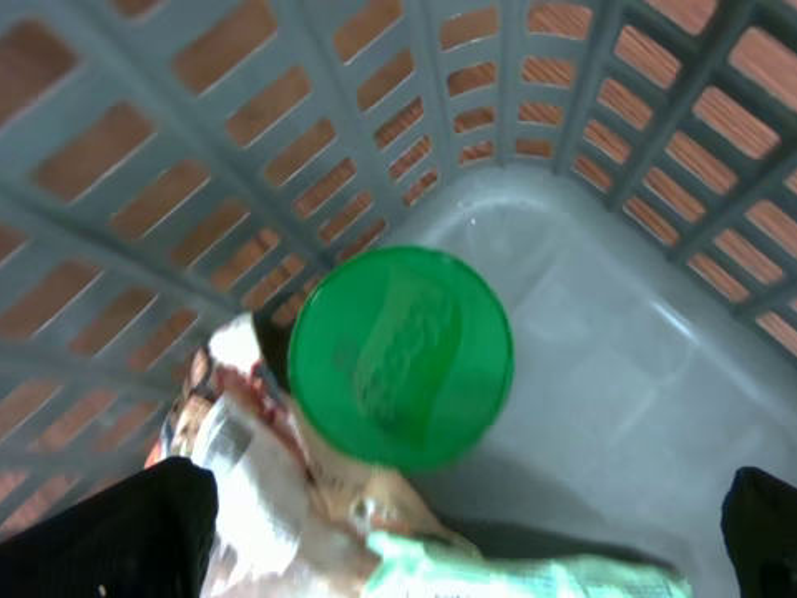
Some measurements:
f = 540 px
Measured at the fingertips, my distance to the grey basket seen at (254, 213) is 114 mm.
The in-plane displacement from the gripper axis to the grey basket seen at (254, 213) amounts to 65 mm left and 23 mm up.
